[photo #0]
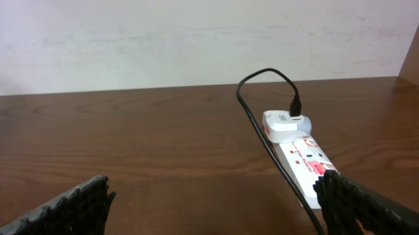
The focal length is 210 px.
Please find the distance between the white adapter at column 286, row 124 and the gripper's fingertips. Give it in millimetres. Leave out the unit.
266
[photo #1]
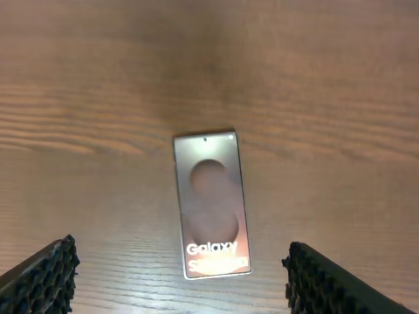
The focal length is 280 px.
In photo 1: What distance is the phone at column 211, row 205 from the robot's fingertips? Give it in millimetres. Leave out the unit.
235
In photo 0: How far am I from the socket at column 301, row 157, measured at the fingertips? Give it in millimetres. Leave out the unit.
256
